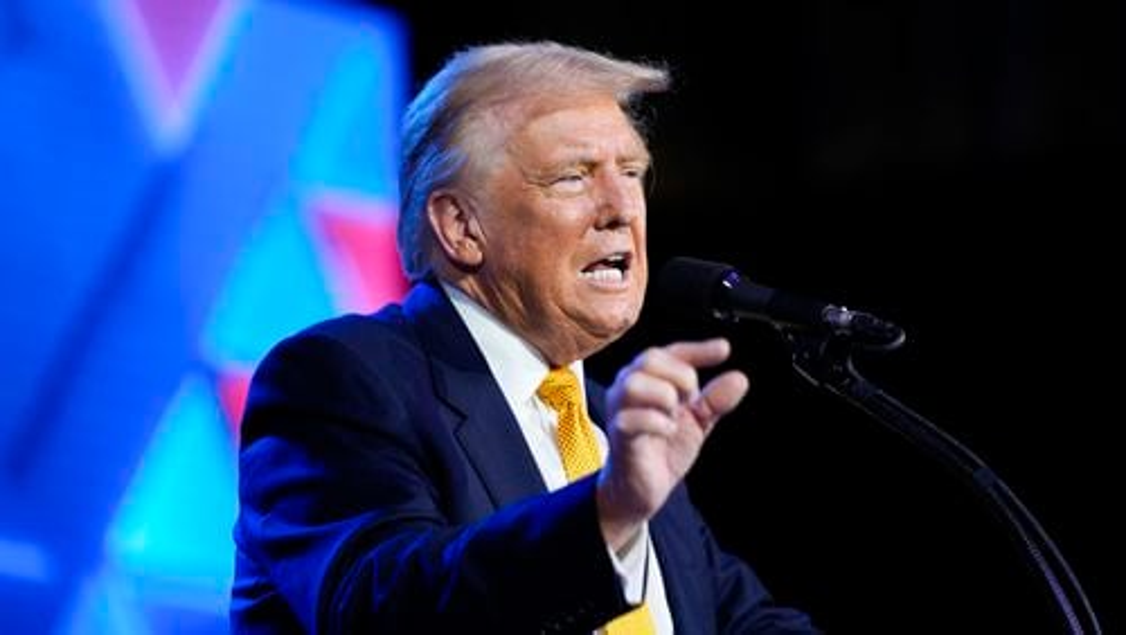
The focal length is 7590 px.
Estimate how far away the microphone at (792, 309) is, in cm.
610.3
